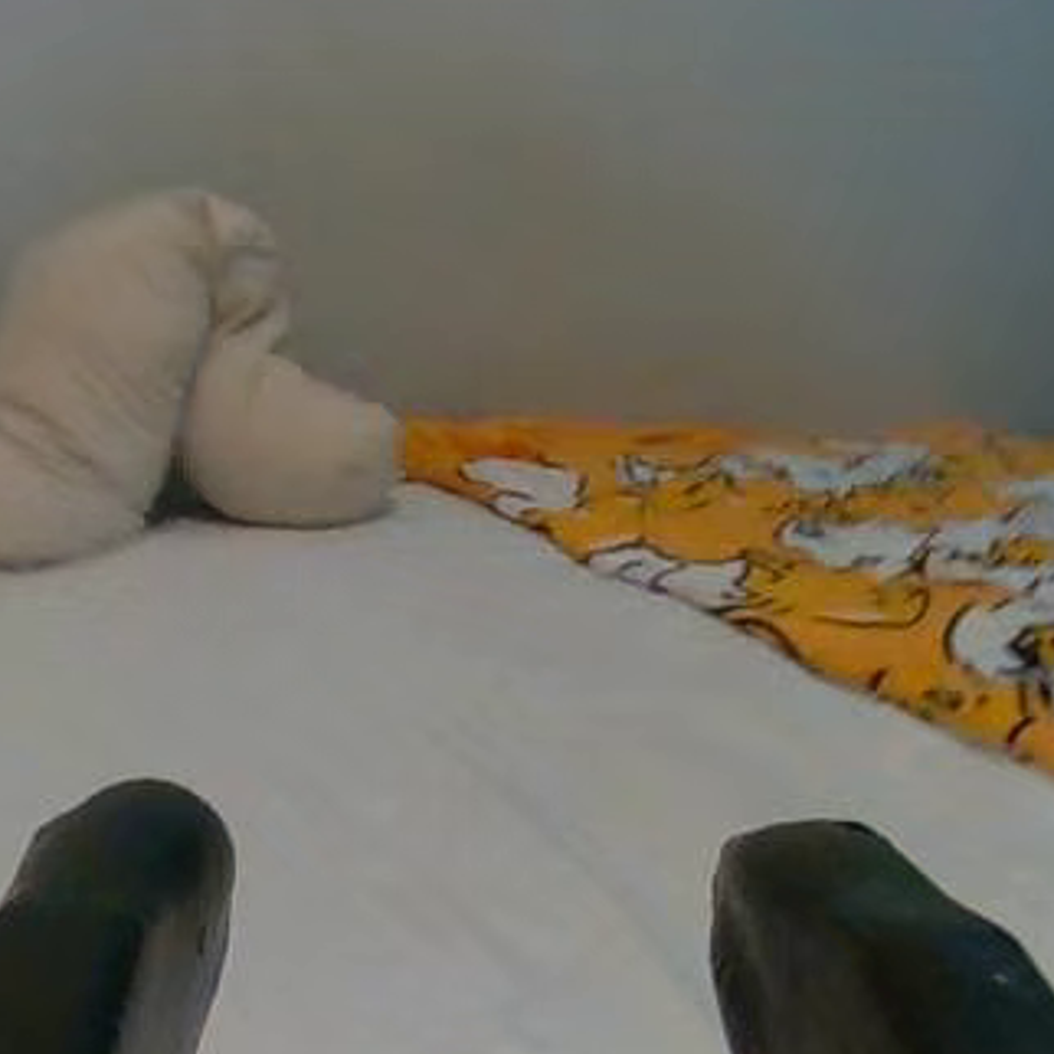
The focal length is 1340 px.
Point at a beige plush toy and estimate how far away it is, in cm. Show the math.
Pixel: (122, 374)
Endpoints: (89, 216), (133, 533)
Size in the image = √((133 − 89)² + (533 − 216)²) = 320 px
Physical size ≈ 26.1 cm
Depth = focal length × physical size ÷ size in the image = 1340 × 26.1 ÷ 320 = 109.3 cm
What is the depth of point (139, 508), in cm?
109.9
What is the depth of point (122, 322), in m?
1.06
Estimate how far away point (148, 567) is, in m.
1.00
